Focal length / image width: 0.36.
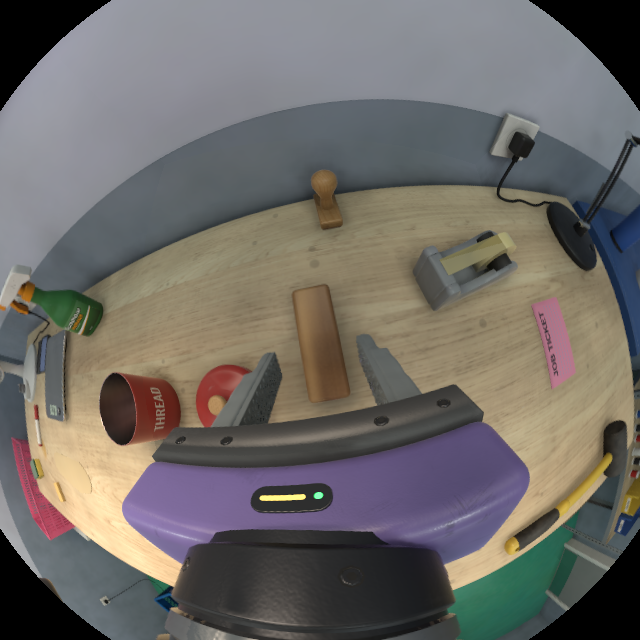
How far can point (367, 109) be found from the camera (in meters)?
0.18

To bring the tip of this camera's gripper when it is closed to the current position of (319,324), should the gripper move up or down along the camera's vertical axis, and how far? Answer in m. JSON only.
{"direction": "up", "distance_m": 0.026}

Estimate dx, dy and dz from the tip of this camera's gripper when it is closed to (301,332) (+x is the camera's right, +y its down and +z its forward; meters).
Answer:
(-0.016, -0.018, 0.038)

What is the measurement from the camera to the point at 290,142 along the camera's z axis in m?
0.22

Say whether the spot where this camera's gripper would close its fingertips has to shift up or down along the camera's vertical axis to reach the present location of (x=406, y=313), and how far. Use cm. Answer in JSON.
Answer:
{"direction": "up", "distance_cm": 3.8}

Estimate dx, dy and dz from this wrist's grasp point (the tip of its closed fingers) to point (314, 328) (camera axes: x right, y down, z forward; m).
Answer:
(-0.004, -0.022, 0.037)

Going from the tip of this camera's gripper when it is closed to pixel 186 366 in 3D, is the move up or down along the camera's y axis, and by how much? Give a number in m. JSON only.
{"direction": "down", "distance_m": 0.031}

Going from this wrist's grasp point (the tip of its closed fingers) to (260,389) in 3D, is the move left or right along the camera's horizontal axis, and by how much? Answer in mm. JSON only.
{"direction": "left", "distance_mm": 34}

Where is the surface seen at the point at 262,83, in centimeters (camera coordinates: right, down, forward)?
(-5.7, -23.5, 13.6)

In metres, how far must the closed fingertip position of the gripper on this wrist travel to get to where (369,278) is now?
0.13

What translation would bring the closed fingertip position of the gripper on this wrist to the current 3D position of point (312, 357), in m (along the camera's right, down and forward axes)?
(-0.005, 0.005, 0.030)

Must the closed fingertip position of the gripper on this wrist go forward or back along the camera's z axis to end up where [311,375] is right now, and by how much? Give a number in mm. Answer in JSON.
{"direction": "forward", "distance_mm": 25}

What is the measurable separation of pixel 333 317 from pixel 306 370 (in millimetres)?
57

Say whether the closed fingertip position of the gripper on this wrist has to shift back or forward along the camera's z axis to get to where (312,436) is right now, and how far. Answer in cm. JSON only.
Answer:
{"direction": "back", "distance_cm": 12.1}

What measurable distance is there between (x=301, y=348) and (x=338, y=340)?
0.118ft

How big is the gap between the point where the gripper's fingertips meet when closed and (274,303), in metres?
0.12

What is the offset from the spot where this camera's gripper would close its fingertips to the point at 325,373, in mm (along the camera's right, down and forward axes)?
(7, 19, 24)

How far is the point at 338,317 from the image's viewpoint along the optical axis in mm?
259

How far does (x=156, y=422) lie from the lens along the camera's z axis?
0.20 m

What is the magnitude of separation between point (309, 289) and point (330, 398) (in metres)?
0.11
